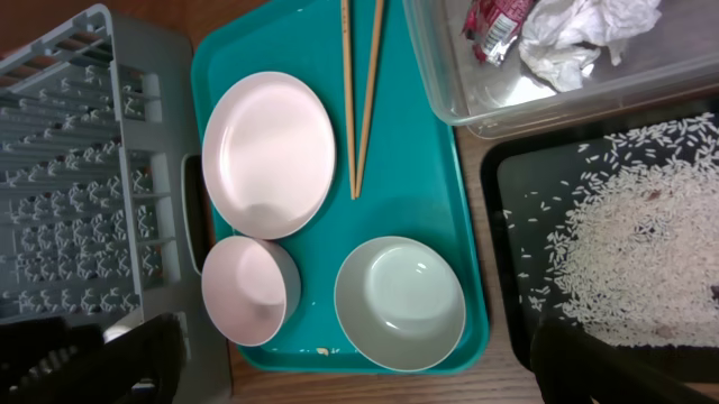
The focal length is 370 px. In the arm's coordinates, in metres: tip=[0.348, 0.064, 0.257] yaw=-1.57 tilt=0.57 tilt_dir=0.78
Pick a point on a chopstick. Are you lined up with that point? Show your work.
Chopstick: at (375, 29)
Where the gripper would land: (472, 230)
Error right in the image ≈ -0.095 m
Error up in the image ≈ 0.192 m
Image right, in the arm's axes = (cos(yaw), sin(yaw)) = (cos(-1.57), sin(-1.57)) = (0.001, -1.000)
Image up, in the arm's axes = (-sin(yaw), cos(yaw)) = (1.000, 0.001)
Move = error right × image right + error up × image up = -0.095 × (0.001, -1.000) + 0.192 × (1.000, 0.001) = (0.192, 0.095) m
Goal = tip + move = (0.348, 0.064) + (0.192, 0.095) = (0.540, 0.159) m
Distance to move = √(0.192² + 0.095²) = 0.214 m
Lined up (within 0.02 m)? 0.214 ≥ 0.02, so no
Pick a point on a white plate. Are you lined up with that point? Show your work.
White plate: at (267, 147)
Where the gripper would land: (472, 230)
Error right in the image ≈ -0.233 m
Error up in the image ≈ 0.083 m
Image right, in the arm's axes = (cos(yaw), sin(yaw)) = (cos(-1.57), sin(-1.57)) = (0.001, -1.000)
Image up, in the arm's axes = (-sin(yaw), cos(yaw)) = (1.000, 0.001)
Move = error right × image right + error up × image up = -0.233 × (0.001, -1.000) + 0.083 × (1.000, 0.001) = (0.083, 0.233) m
Goal = tip + move = (0.348, 0.064) + (0.083, 0.233) = (0.431, 0.297) m
Distance to move = √(0.083² + 0.233²) = 0.247 m
Lined up (within 0.02 m)? 0.247 ≥ 0.02, so no
